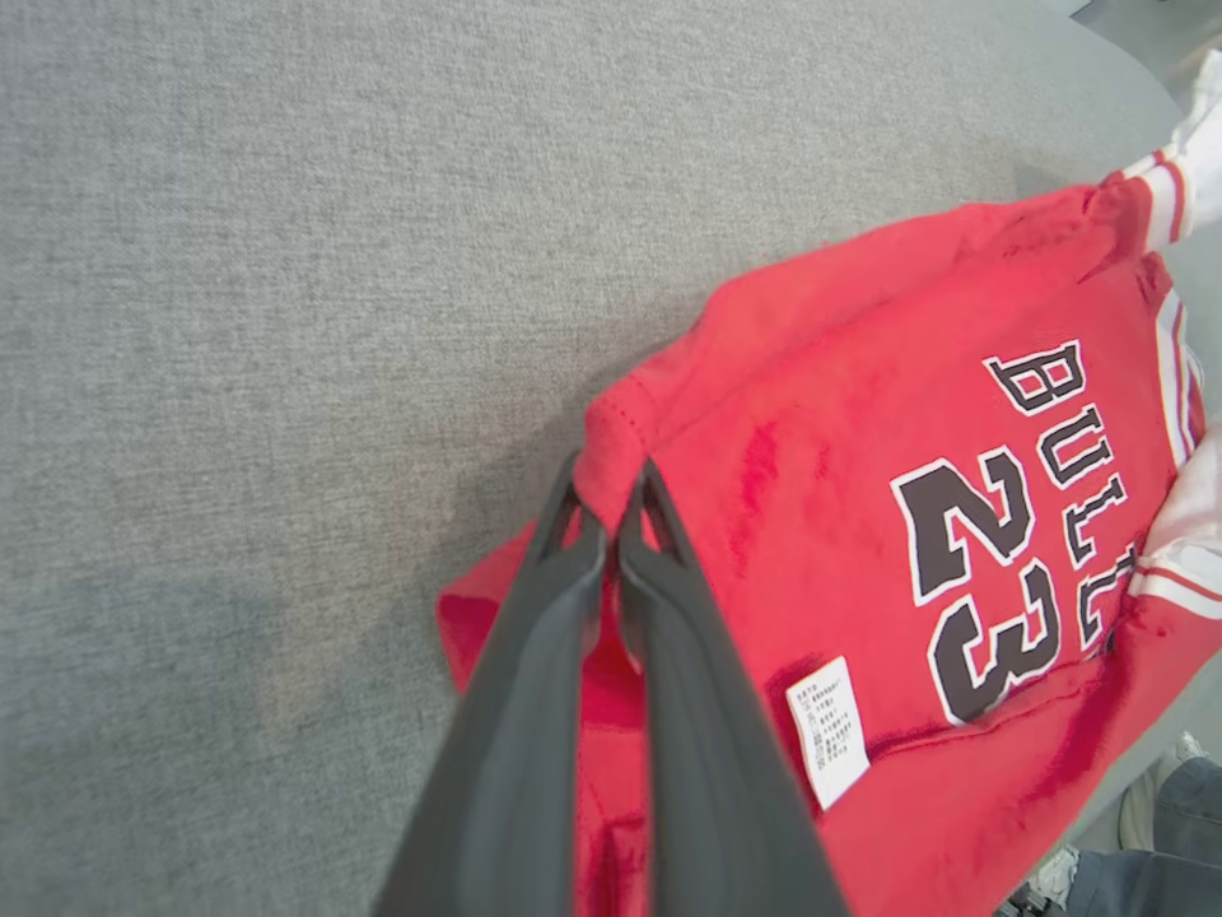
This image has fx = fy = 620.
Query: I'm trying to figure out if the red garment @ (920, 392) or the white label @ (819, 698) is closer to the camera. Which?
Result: white label
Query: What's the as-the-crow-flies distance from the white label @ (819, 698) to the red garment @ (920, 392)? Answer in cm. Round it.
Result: 11
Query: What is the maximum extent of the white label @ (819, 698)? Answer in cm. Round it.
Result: 3
